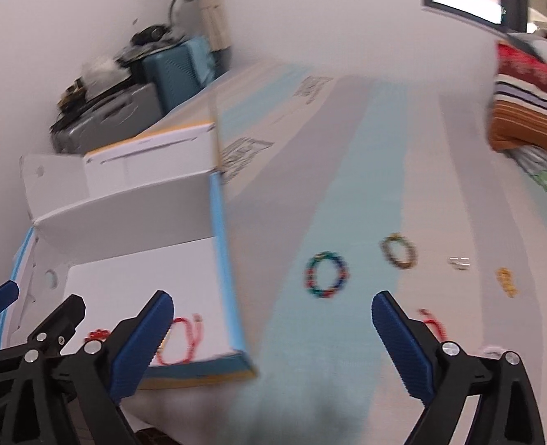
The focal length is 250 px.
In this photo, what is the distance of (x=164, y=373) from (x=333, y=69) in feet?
4.189

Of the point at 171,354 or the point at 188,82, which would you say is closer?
the point at 171,354

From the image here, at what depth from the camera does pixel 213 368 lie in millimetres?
185

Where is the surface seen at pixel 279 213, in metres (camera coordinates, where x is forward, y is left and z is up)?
(0.435, -0.010, 0.016)

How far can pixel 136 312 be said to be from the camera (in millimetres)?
308

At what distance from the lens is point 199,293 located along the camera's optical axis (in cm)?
32.9

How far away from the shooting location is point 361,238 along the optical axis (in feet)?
1.253

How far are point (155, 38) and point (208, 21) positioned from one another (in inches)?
11.03

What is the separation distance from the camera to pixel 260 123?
730 mm

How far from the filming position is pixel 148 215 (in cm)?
34.3

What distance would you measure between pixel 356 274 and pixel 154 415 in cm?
32.8

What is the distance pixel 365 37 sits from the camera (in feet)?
2.839

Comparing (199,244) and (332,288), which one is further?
(199,244)

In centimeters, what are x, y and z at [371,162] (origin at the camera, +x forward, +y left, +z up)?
(54.7, -22.6, 14.0)

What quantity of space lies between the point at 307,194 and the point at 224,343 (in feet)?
0.984

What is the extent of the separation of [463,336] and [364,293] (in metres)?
0.161

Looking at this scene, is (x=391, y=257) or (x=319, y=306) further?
(x=391, y=257)

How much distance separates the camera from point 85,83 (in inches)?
25.73

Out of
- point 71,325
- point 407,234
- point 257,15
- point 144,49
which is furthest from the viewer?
point 257,15

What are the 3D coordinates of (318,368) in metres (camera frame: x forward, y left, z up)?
(0.253, -0.051, -0.166)

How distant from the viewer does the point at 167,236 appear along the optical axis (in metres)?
0.377

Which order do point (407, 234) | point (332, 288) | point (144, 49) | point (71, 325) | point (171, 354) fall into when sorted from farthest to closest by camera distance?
point (144, 49), point (407, 234), point (332, 288), point (171, 354), point (71, 325)

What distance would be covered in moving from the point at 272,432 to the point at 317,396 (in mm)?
66
